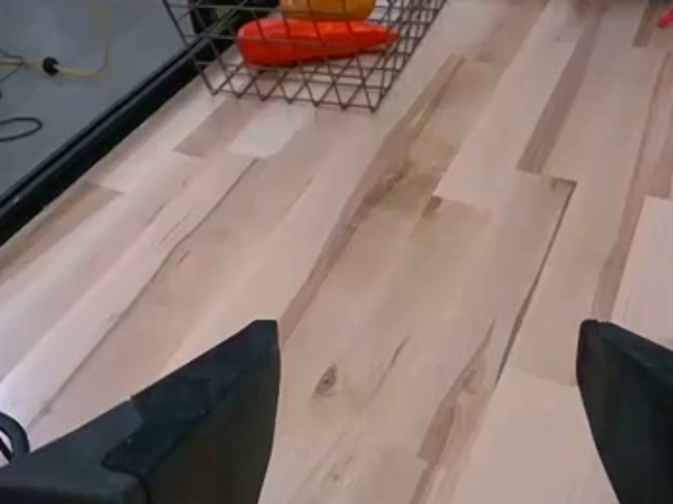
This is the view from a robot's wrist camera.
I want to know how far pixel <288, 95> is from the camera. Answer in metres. about 0.54 metres
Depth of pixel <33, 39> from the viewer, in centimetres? about 273 centimetres
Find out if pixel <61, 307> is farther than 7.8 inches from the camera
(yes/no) yes
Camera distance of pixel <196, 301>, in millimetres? about 395 millimetres
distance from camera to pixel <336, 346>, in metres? about 0.35 metres
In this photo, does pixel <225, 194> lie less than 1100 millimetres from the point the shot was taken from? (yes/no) yes
